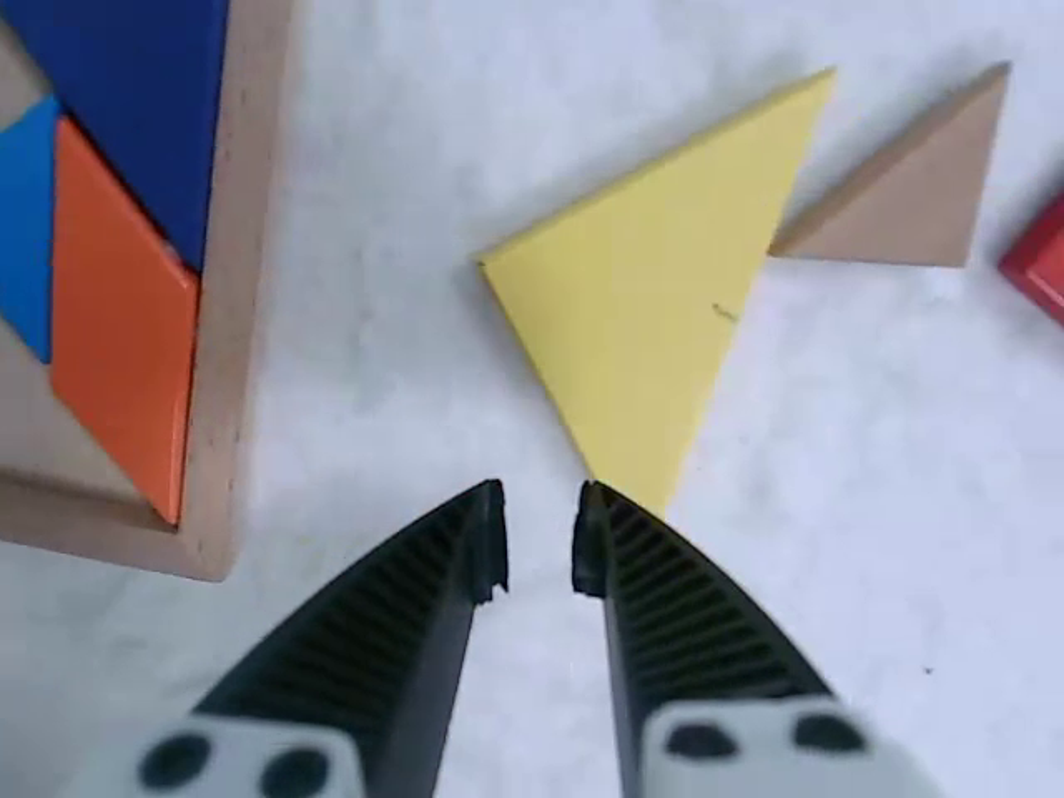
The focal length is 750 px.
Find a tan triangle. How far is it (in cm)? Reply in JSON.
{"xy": [916, 190], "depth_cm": 12.6}
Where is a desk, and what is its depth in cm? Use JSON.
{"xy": [418, 102], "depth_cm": 13.1}
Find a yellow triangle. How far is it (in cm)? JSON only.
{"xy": [667, 315], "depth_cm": 13.5}
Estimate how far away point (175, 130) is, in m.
0.13
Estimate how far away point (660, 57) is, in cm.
12.8
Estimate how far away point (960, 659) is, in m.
0.16
